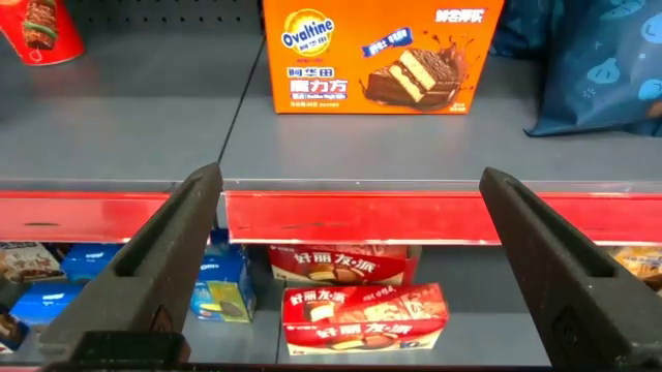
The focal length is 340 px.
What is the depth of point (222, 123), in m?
0.297
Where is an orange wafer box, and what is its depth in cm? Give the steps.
Location: (381, 55)
Opposite edges: (267, 57), (486, 57)
Apparent size = 486 − 267 = 219 px
Physical size ≈ 17.6 cm
Depth = focal length × physical size / apparent size = 340 × 17.6 / 219 = 27.3 cm
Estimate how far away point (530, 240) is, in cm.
9.3
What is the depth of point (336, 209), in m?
0.242
